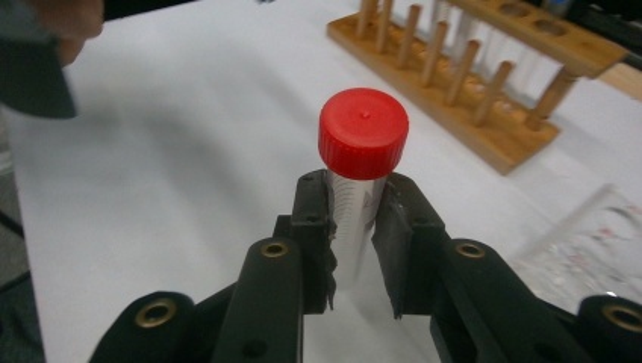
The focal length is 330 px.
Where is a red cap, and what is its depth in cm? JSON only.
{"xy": [364, 117], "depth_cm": 6.2}
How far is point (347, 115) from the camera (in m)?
0.062
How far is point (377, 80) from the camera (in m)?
0.325
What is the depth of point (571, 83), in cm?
22.9
